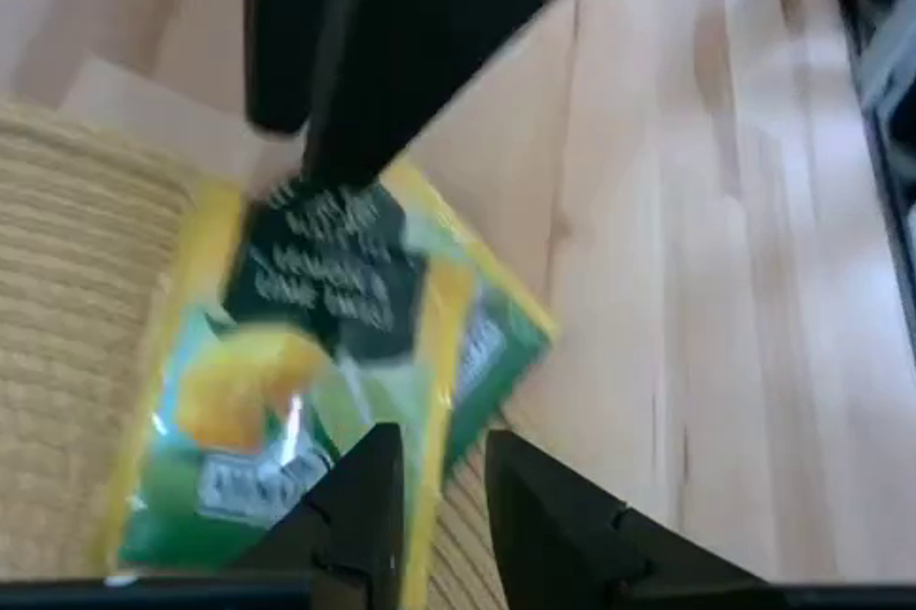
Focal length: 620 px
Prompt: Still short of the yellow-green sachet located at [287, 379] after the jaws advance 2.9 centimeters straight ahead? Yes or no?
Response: no

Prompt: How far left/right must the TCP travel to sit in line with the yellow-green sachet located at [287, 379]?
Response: left 0.032 meters

